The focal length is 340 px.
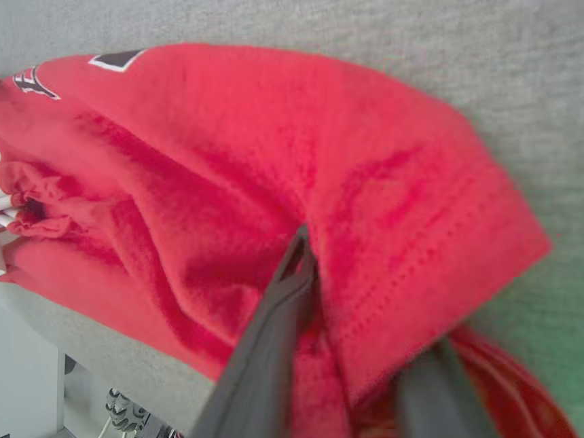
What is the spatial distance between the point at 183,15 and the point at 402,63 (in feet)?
0.315

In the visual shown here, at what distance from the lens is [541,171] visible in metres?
0.067

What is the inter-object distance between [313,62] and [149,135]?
73 millimetres

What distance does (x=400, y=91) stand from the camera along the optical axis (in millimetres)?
80

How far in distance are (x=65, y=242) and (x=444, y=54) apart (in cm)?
20.5

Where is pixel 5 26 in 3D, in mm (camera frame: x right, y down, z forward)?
(-225, -151, 275)

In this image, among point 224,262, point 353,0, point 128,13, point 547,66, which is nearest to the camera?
point 547,66

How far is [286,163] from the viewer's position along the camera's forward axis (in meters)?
0.105

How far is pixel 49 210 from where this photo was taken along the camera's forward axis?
0.210m

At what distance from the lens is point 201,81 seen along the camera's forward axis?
122mm

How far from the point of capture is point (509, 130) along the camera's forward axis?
0.070 metres

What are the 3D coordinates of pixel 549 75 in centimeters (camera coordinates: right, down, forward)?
(5.7, -3.2, 6.4)

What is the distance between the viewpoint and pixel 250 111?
110mm

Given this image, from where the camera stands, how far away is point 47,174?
199 millimetres

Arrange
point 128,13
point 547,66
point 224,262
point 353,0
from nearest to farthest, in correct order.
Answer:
point 547,66
point 353,0
point 224,262
point 128,13

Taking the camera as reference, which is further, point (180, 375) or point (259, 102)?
point (180, 375)

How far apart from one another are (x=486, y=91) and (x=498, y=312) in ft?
0.177

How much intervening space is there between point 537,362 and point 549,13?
8.0 centimetres

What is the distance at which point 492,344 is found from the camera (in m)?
0.075

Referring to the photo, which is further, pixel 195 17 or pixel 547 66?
pixel 195 17

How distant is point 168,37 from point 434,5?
0.109m

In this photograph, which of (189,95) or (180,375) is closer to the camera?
(189,95)

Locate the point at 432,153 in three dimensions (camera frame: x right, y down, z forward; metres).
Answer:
(0.032, -0.015, 0.072)
